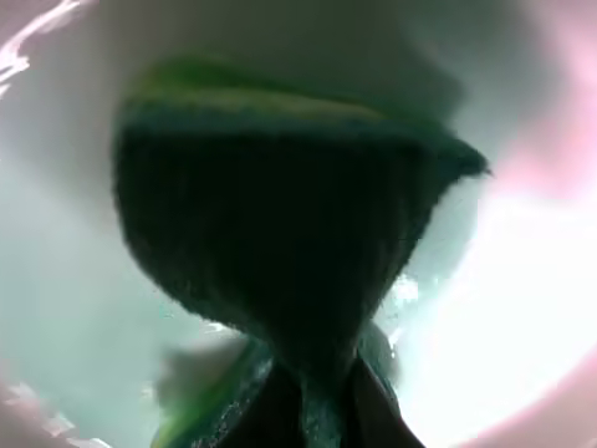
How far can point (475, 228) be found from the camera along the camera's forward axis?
0.309 feet

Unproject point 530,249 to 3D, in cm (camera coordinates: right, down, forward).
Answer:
(5.8, 0.6, 9.7)

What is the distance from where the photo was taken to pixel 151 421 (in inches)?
4.81

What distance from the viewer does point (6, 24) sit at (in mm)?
72

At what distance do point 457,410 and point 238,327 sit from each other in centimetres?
7.5

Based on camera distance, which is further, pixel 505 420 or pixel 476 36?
pixel 505 420

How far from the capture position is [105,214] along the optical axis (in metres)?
0.091

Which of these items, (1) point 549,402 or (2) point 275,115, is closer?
(2) point 275,115

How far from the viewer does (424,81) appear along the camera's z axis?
0.263 ft

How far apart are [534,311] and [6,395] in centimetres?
14.7

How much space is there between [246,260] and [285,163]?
23mm

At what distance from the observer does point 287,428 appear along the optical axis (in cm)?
6.2

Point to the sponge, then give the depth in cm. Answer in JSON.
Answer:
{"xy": [281, 224], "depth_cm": 9.0}

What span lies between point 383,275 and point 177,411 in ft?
0.243

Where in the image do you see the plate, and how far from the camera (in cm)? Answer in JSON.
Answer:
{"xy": [542, 286], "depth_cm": 10.2}

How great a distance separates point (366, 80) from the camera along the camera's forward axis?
79mm

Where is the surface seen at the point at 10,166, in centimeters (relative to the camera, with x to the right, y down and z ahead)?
(-5.9, -1.2, 8.5)

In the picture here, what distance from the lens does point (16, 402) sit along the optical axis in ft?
0.383
